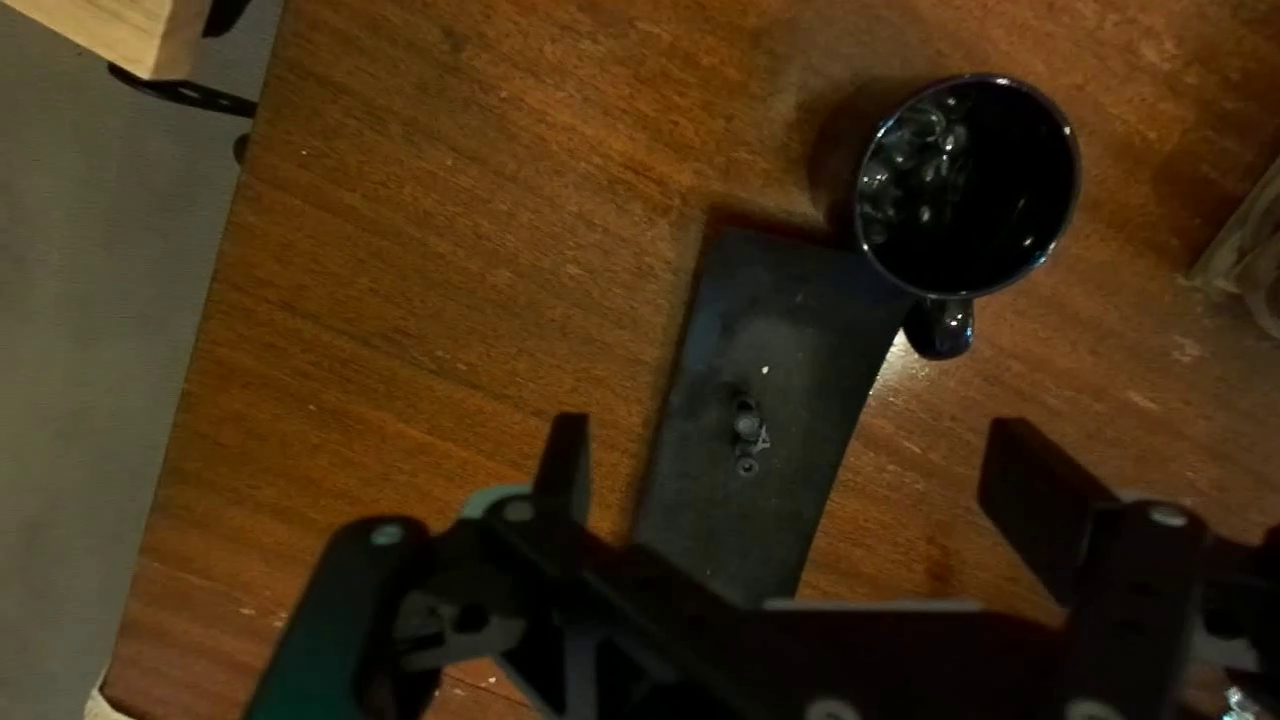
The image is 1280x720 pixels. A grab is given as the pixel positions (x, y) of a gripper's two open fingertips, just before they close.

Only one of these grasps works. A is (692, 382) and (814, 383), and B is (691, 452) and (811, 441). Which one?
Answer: B

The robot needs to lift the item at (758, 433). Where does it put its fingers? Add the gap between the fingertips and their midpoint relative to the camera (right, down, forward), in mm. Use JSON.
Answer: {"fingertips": [[710, 430], [792, 432]], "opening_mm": 43, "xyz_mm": [56, 36, 391]}

